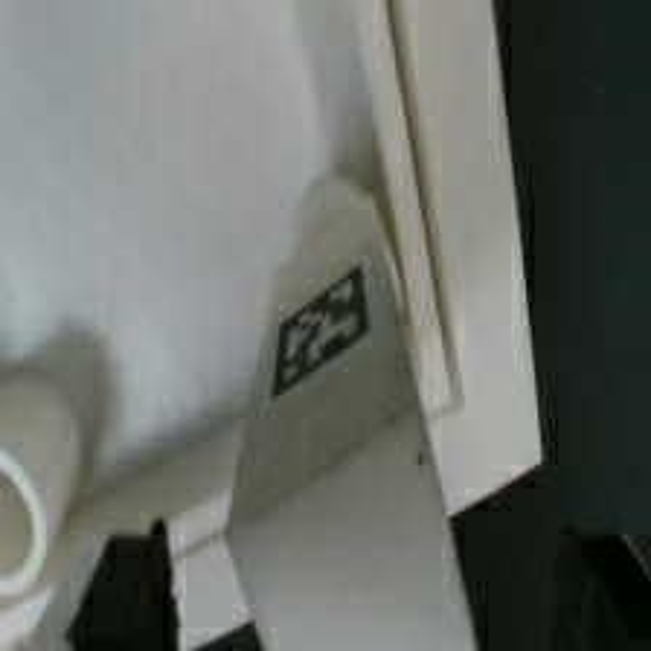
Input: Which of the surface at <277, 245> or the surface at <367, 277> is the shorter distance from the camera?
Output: The surface at <367, 277>
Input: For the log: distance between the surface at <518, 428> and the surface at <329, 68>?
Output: Around 0.081 m
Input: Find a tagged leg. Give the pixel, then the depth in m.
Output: <335, 437>, 0.067 m
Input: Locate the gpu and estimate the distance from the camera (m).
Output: I can't see the gpu here.
